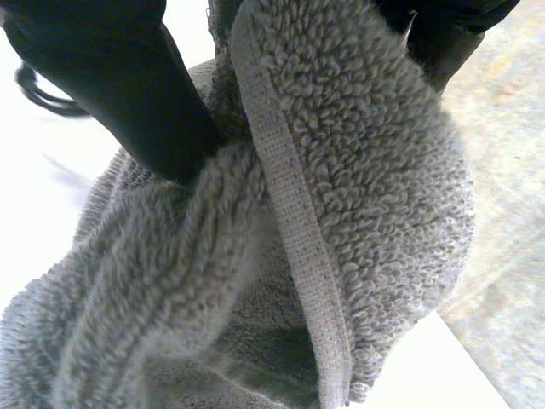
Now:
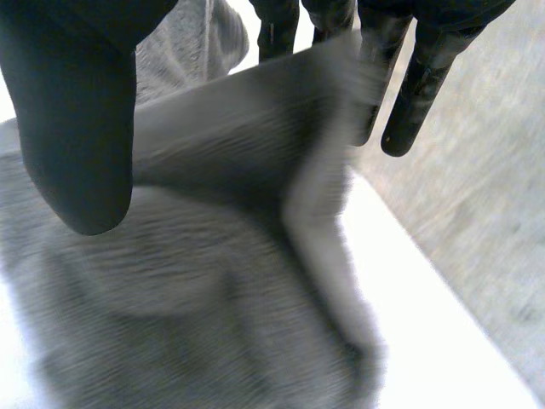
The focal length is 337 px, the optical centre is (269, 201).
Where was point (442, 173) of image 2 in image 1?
[467, 254]
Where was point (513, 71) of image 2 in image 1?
[531, 156]
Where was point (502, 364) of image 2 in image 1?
out of view
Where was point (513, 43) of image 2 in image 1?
[527, 129]
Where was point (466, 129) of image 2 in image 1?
[488, 211]
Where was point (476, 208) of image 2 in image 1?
[505, 292]
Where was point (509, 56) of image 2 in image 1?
[525, 141]
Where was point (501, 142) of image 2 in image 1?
[524, 227]
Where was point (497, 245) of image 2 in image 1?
[531, 334]
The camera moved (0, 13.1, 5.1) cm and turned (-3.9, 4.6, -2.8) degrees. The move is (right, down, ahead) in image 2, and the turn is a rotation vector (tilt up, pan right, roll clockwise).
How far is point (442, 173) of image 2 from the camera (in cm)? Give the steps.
Same point in image 1: (467, 254)
Lens distortion: small
Corrected for the turn = (467, 254) rotated by (3.9, -4.6, 2.8) degrees = (429, 237)
Parallax in y = 237 - 173 = 64 px
Pixels from centre = 237 - 201 = 36 px
Depth = (focal length × move down - pixels from centre × move ahead) / parallax = (337 × 13.1 - 36 × 5.1) / 64 = (4414.7 - 183.6) / 64 = 4231.1 / 64 = 66.1 cm
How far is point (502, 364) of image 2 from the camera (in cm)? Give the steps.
Same point in image 1: out of view, so can't triangulate
Depth ≈ 50.9 cm
